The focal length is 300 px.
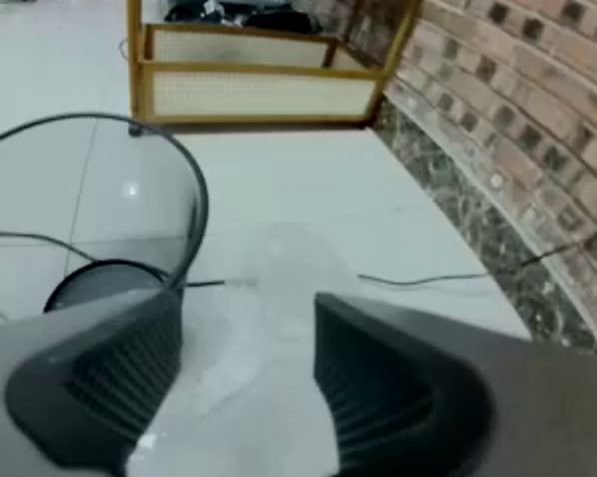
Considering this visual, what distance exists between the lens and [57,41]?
760 mm

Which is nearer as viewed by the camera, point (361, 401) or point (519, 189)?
point (361, 401)

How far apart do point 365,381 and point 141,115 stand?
657 mm

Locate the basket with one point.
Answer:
(67, 211)

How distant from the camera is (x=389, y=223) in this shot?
25.70 inches

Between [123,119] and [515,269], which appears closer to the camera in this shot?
[123,119]

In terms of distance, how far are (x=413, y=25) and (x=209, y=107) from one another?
1.897 ft

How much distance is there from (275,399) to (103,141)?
0.379m

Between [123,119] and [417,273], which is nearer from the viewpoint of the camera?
[123,119]

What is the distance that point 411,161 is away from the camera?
77.6cm

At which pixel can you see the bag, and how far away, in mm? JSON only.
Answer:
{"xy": [239, 341], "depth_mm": 427}

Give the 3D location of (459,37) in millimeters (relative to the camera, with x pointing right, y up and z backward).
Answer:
(390, 427, -564)

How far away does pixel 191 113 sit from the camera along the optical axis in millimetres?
596

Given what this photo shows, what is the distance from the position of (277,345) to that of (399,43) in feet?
2.443

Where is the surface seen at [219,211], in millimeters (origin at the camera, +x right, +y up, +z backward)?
(-144, 47, -546)

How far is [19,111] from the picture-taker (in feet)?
1.713

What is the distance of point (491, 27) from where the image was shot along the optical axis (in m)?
0.491

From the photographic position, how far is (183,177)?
0.247 metres

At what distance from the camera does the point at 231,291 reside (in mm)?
467
